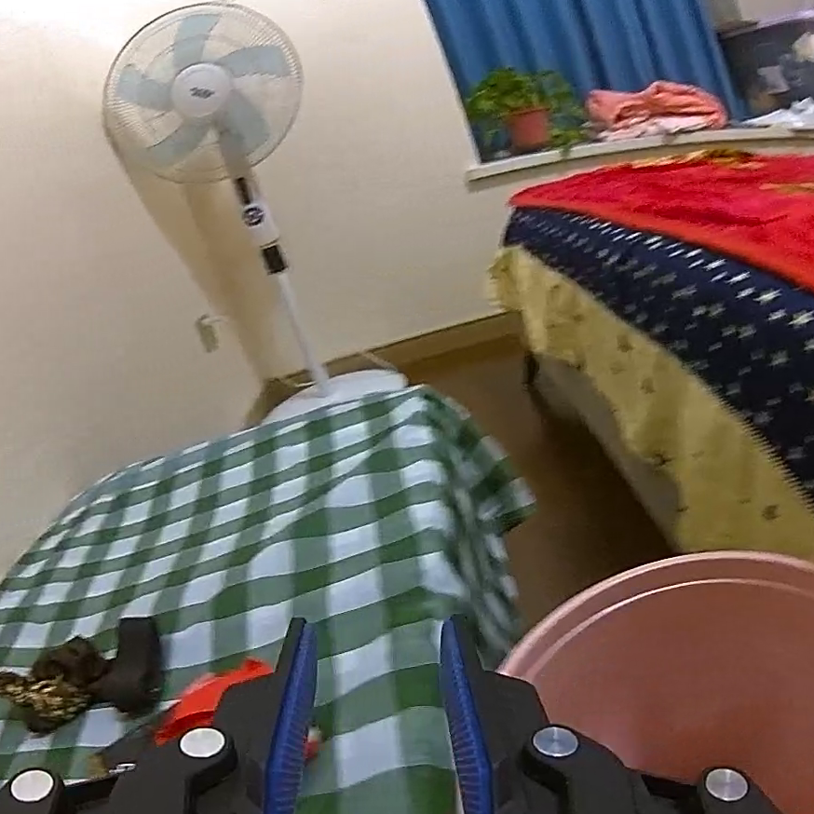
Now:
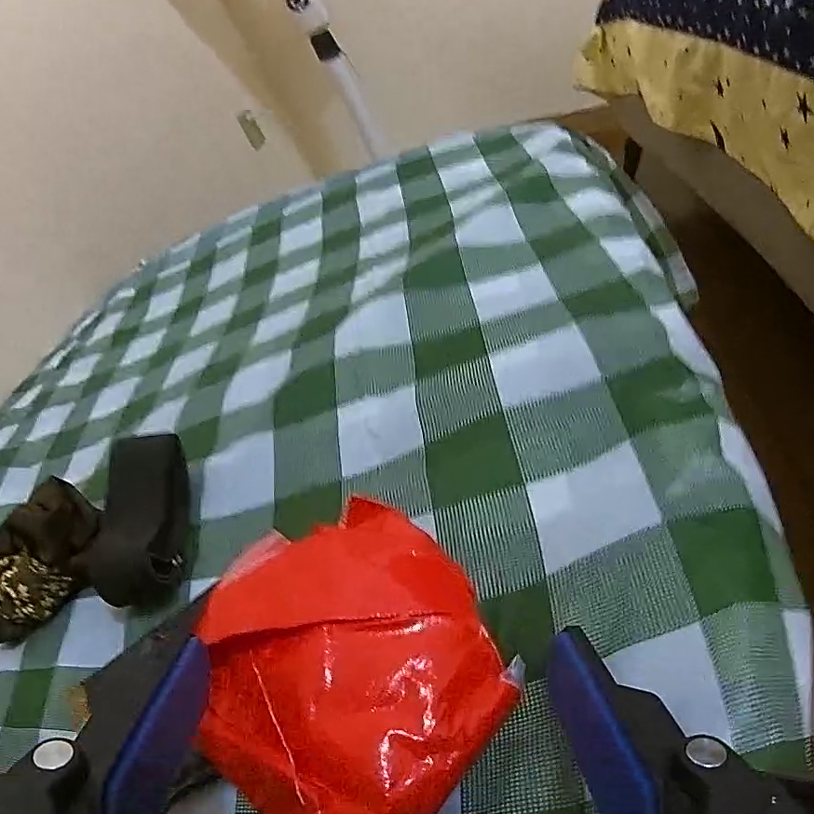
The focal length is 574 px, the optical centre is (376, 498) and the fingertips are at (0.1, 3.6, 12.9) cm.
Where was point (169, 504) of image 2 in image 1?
[150, 657]
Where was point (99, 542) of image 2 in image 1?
[109, 676]
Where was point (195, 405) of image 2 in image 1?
[163, 599]
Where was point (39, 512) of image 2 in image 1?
[72, 655]
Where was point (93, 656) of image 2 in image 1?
[102, 740]
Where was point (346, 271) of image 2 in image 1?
[263, 512]
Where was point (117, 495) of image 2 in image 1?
[122, 651]
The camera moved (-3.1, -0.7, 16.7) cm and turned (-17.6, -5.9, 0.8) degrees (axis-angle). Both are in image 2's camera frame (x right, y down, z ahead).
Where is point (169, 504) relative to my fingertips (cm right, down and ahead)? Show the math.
In image 1: (150, 657)
Lens distortion: too large to triangulate
Estimated depth ≈ 20.2 cm
Right of the camera ≈ -7.6 cm
Down from the camera ≈ 0.2 cm
From the fingertips = (right, down, depth) - fingertips = (-7.6, 0.2, 20.2) - (0.1, 3.6, 12.9) = (-7.7, -3.4, 7.3) cm
If I closed now, would that point be between the fingertips? no
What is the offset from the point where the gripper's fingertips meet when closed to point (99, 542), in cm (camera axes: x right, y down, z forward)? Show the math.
In image 1: (109, 676)
Lens distortion: too large to triangulate
Estimated depth ≈ 18.8 cm
Right of the camera ≈ -9.9 cm
Down from the camera ≈ 1.6 cm
From the fingertips = (right, down, depth) - fingertips = (-9.9, 1.6, 18.8) - (0.1, 3.6, 12.9) = (-10.0, -2.0, 5.9) cm
If I closed now, would that point be between the fingertips? no
